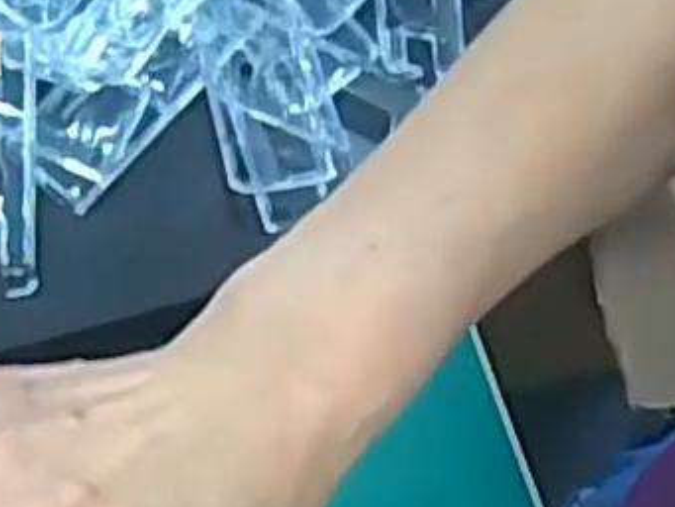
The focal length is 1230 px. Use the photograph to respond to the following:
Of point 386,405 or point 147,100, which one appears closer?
point 386,405

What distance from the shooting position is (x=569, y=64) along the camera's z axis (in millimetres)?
296

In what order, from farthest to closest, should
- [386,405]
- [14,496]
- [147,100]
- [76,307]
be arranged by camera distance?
[147,100]
[76,307]
[386,405]
[14,496]

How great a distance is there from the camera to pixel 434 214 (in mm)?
282

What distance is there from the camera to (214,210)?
1.567ft

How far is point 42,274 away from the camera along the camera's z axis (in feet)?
1.50

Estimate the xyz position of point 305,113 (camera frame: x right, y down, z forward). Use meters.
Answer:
(-0.013, -0.056, 0.503)

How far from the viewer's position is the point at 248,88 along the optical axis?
487 mm

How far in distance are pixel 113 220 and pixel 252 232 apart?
0.06 meters

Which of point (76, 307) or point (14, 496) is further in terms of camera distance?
point (76, 307)

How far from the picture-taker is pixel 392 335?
0.27 meters

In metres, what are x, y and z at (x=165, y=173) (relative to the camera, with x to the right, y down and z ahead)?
(-0.068, -0.032, 0.488)

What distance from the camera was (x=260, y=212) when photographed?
474mm

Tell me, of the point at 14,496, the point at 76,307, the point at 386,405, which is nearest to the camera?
the point at 14,496

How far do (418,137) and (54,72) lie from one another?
242 millimetres

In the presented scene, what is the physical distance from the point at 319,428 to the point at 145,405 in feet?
0.13

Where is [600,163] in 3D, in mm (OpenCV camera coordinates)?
(59, -20, 294)

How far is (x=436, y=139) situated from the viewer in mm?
298

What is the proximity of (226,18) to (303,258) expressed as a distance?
237 millimetres

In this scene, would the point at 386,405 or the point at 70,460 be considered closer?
the point at 70,460

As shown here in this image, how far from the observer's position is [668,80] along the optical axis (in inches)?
11.57

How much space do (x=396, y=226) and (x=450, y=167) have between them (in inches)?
0.76

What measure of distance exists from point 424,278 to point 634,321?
0.927 ft
